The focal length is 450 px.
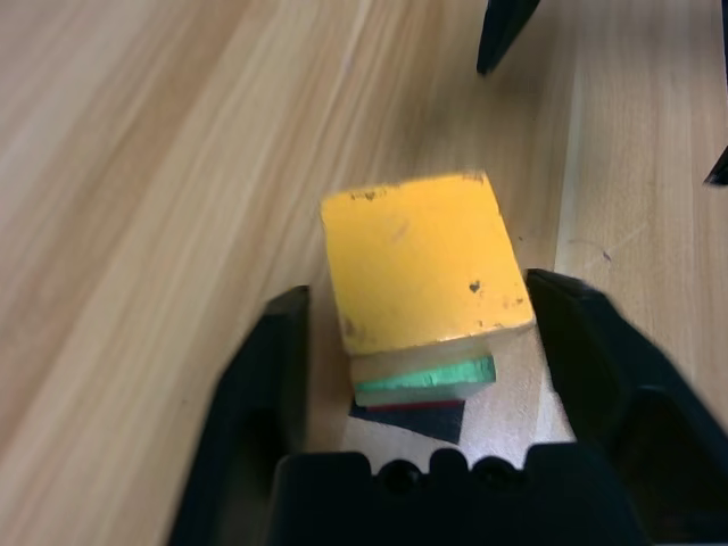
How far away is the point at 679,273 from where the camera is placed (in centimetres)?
22.1

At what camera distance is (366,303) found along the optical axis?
103mm

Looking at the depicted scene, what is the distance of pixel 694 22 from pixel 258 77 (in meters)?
0.28

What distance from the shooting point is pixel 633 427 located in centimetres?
8.3

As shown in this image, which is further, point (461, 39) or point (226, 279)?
point (461, 39)

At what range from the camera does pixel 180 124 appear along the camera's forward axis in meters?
0.25

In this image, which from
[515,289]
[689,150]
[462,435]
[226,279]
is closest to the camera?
[515,289]

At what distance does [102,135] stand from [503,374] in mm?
246

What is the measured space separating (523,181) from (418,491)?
212 millimetres

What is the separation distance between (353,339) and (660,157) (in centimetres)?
23.5

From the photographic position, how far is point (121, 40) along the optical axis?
0.28 meters

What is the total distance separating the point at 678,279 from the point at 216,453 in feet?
0.77

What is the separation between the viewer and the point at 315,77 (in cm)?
26.7

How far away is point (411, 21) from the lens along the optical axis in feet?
0.93

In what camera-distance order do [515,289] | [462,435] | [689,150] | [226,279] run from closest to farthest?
[515,289] < [462,435] < [226,279] < [689,150]

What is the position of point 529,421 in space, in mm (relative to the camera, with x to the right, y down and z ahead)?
(72, 63, 194)

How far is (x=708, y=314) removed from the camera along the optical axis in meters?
0.21

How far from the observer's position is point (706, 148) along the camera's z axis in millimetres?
249

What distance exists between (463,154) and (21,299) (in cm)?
23.4

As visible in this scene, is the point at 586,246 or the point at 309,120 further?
the point at 309,120

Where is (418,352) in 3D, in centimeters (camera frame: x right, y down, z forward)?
(1.2, 1.7, 10.2)

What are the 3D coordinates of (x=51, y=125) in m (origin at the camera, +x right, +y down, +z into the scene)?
(-0.175, -0.084, 0.250)

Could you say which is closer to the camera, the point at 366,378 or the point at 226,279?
the point at 366,378
